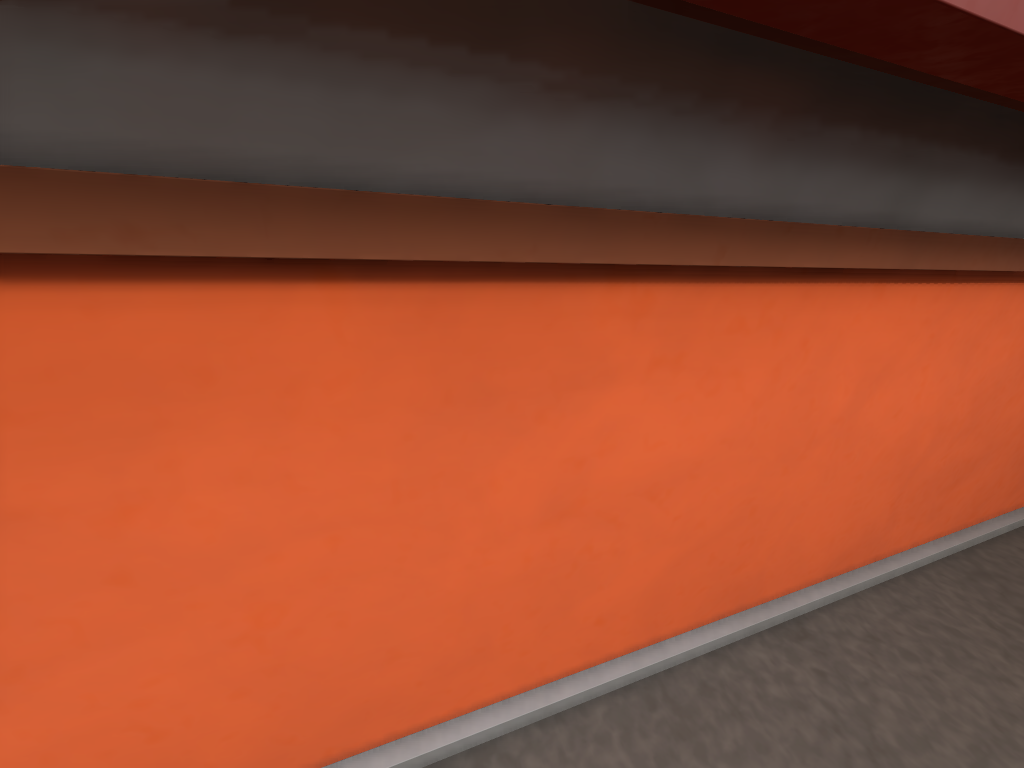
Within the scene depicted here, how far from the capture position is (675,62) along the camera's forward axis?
566 mm

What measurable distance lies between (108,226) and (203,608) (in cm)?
61.2

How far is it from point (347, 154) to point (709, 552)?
1.283 metres

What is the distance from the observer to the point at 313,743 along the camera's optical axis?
86.0 cm

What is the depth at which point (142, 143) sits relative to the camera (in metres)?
0.414

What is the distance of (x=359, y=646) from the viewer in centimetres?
79.5

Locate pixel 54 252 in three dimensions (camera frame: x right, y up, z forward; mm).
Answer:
(-470, 135, 387)

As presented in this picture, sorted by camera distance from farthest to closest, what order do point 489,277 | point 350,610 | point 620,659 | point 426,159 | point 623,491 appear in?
1. point 620,659
2. point 623,491
3. point 350,610
4. point 489,277
5. point 426,159

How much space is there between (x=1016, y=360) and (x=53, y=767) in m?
2.733

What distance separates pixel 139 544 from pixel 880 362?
65.78 inches

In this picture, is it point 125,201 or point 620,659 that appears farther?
point 620,659

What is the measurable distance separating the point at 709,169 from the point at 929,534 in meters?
2.065

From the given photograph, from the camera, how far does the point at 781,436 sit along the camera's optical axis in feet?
3.324

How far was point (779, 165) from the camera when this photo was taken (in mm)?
694

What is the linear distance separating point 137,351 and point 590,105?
27.51 inches

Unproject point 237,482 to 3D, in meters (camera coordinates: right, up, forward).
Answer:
(-0.425, -0.153, 0.585)

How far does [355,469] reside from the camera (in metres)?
0.642

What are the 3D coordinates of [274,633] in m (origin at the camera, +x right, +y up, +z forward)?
(-0.448, -0.471, 0.712)

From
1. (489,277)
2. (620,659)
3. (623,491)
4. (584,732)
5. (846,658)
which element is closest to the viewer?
(489,277)

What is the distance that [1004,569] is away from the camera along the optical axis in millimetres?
1630

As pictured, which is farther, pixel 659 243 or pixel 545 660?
pixel 545 660

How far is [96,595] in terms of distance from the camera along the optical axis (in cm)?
57.8

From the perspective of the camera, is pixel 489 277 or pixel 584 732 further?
pixel 584 732
